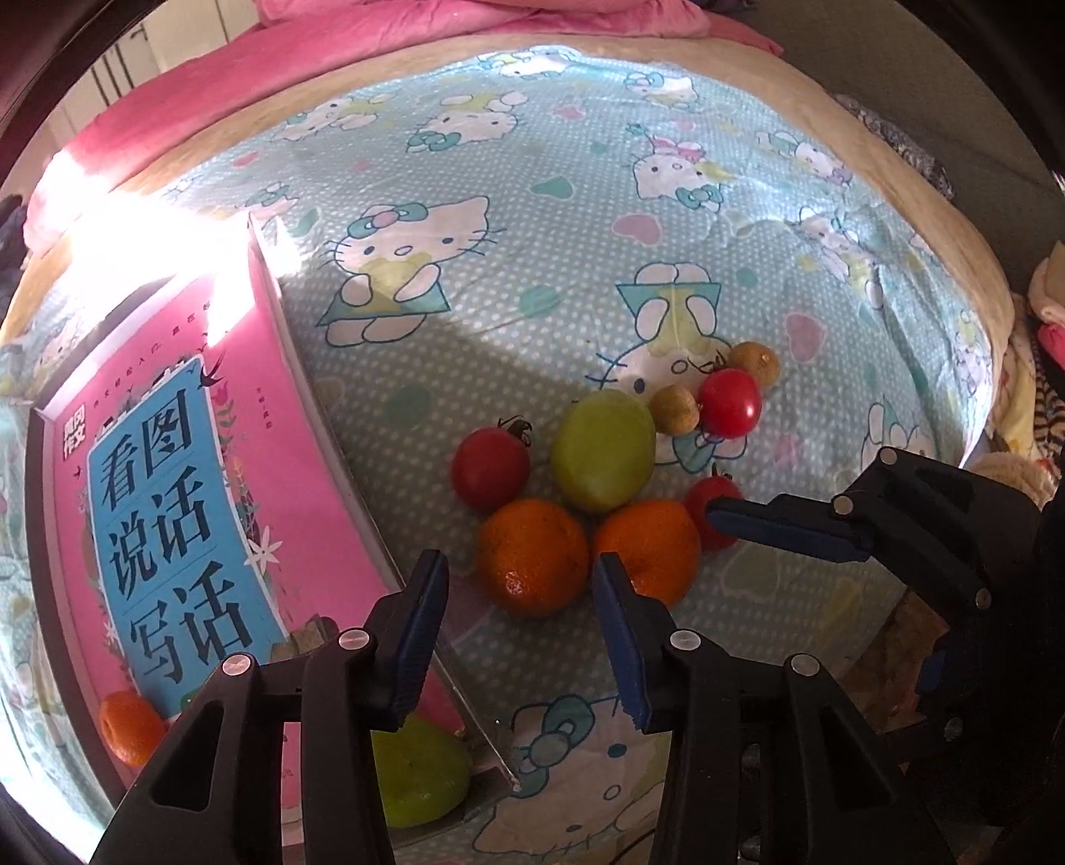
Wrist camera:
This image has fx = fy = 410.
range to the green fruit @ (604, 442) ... 6 in
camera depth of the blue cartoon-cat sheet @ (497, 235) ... 8 in
